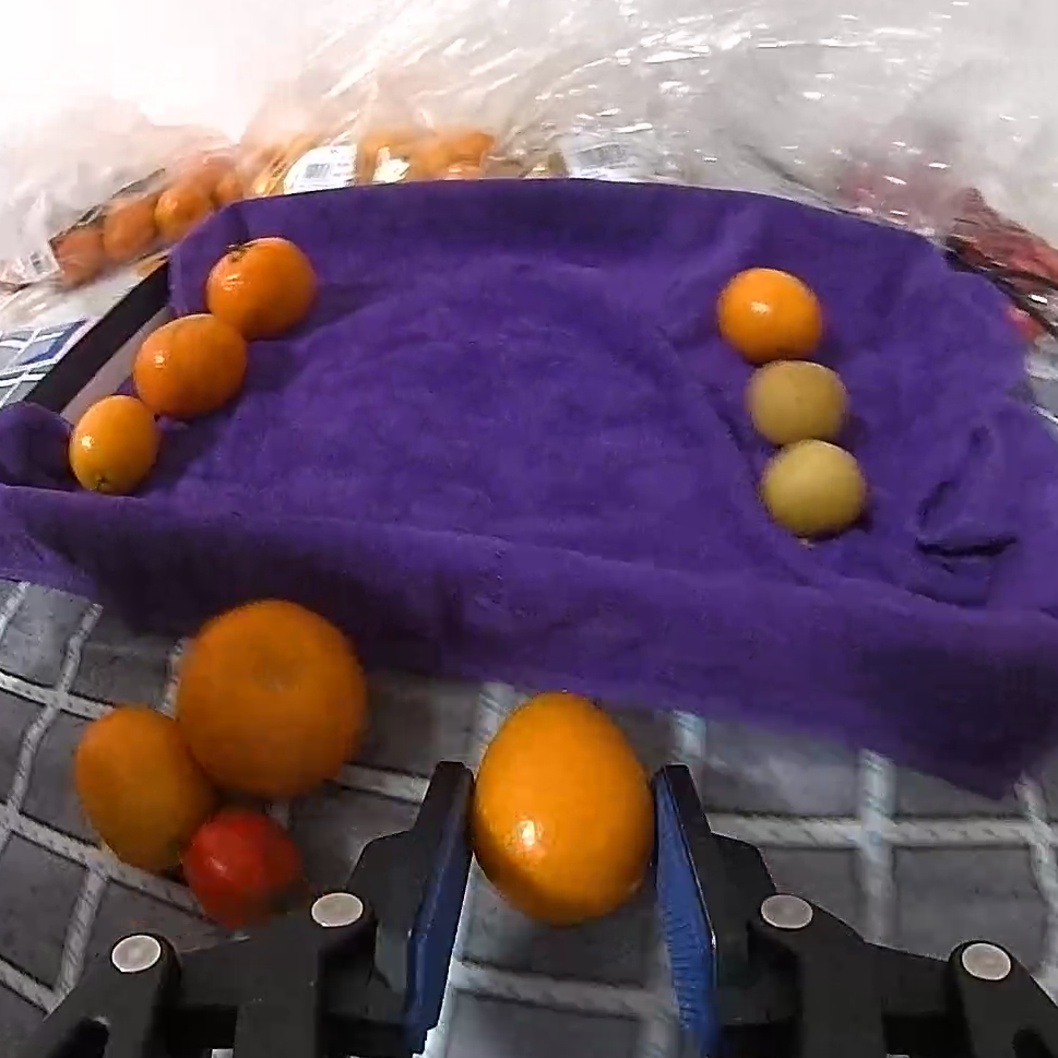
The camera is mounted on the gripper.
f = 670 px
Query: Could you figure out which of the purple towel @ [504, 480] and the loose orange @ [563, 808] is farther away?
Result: The purple towel.
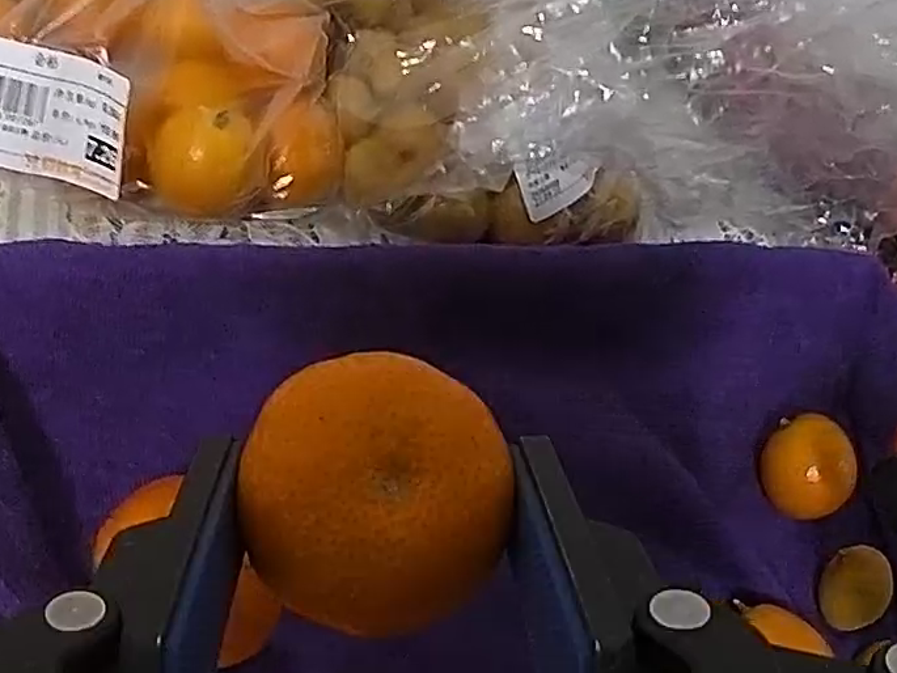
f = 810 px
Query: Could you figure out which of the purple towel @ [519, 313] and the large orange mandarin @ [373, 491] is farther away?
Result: The purple towel.
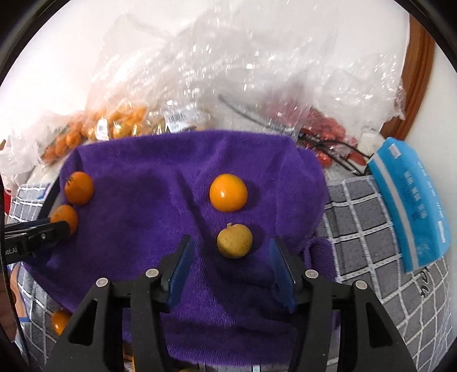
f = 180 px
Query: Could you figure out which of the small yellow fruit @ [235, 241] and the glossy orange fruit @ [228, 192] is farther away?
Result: The glossy orange fruit.
